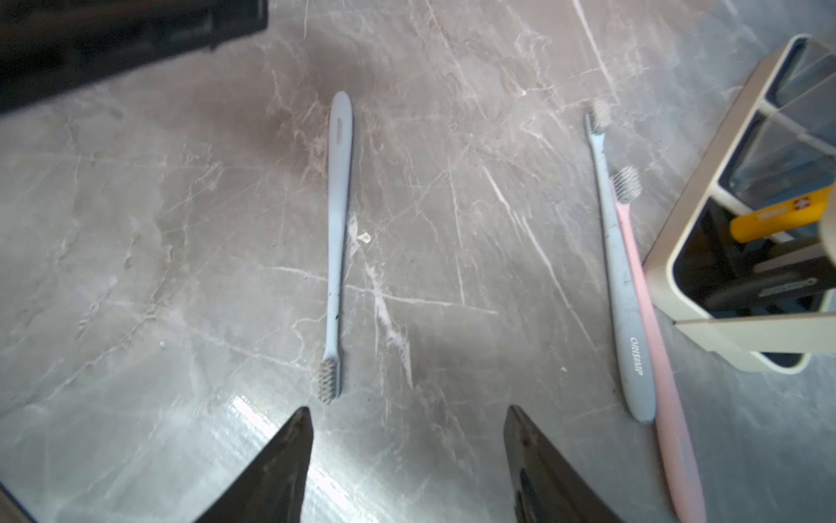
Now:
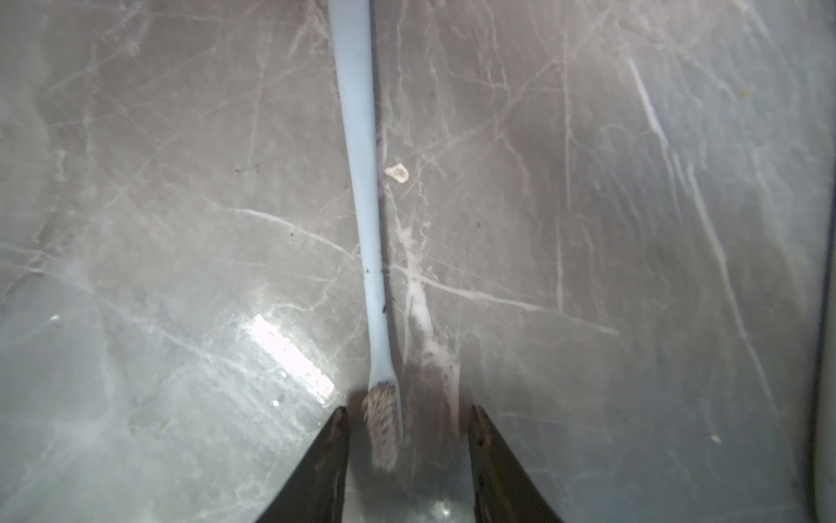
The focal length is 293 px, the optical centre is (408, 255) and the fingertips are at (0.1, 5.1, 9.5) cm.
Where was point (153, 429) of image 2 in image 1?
[223, 407]
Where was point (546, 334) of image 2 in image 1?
[457, 318]
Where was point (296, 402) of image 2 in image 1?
[312, 379]
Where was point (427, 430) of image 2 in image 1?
[393, 385]
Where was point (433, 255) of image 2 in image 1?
[388, 281]
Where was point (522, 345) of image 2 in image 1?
[444, 326]
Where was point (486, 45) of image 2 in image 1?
[407, 167]
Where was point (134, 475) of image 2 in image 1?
[210, 440]
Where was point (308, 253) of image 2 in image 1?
[316, 288]
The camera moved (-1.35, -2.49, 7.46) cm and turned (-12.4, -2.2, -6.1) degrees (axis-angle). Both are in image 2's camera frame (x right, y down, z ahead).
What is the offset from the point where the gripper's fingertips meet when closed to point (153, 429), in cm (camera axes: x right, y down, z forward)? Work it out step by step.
In image 1: (223, 407)
Lens distortion: small
Corrected for the turn = (223, 407) rotated by (12.4, 2.2, 6.1) degrees = (241, 314)
Disparity in y = 314 − 429 = -115 px
Pixels from centre = 314 − 255 = 59 px
Depth = (focal length × move down − pixels from centre × move ahead) ÷ disparity = (293 × (-2.49) − 59 × 7.46) ÷ (-115) = (-729.57 − 440.14) ÷ (-115) = -1169.71 ÷ (-115) = 10.2 cm
Right of the camera ≈ -8.9 cm
Down from the camera ≈ 5.7 cm
From the fingertips = (right, down, depth) − fingertips = (-8.9, 5.7, 10.2) − (0.1, 5.1, 9.5) = (-9.0, 0.6, 0.7) cm
Between the fingers? no
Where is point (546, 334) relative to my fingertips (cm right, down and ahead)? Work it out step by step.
In image 1: (457, 318)
Lens distortion: small
Corrected for the turn = (457, 318) rotated by (12.4, 2.2, 6.1) degrees = (464, 259)
Disparity in x = 464 − 546 = -82 px
Pixels from centre = 464 − 408 = 56 px
Depth = (focal length × move right − pixels from centre × move ahead) ÷ disparity = (293 × (-1.35) − 56 × 7.46) ÷ (-82) = (-395.55 − 417.76) ÷ (-82) = -813.31 ÷ (-82) = 9.9 cm
Right of the camera ≈ 4.7 cm
Down from the camera ≈ 2.5 cm
From the fingertips = (right, down, depth) − fingertips = (4.7, 2.5, 9.9) − (0.1, 5.1, 9.5) = (4.6, -2.6, 0.4) cm
Between the fingers? no
